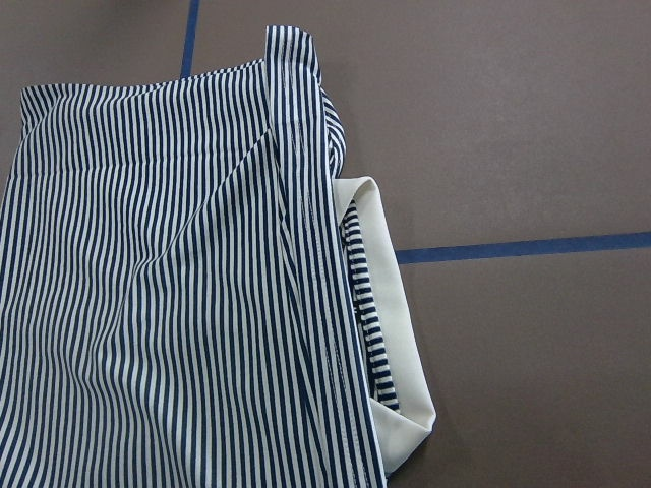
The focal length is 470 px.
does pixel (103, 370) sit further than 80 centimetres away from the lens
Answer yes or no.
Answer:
No.
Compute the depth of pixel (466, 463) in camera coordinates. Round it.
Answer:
27 centimetres.
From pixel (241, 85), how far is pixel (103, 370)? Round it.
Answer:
24 centimetres.
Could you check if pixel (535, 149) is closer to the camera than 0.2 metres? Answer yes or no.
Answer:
No.
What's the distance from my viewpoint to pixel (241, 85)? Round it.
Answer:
39 centimetres.
